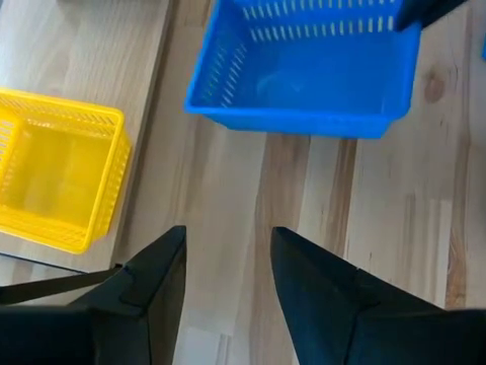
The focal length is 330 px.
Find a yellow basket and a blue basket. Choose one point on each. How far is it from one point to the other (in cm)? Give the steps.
Yellow basket: pixel (27, 177), depth ≈ 32.9 cm
Blue basket: pixel (305, 69), depth ≈ 34.2 cm
Gap across the image ≈ 30.6 cm
Depth gap = 34.2 − 32.9 = 1.3 cm
Total distance = √(gap across the image² + depth gap²) = √(30.6² + 1.3²) = 30.6 cm
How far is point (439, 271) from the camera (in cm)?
29.3
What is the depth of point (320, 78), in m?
0.336
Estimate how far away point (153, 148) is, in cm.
35.6
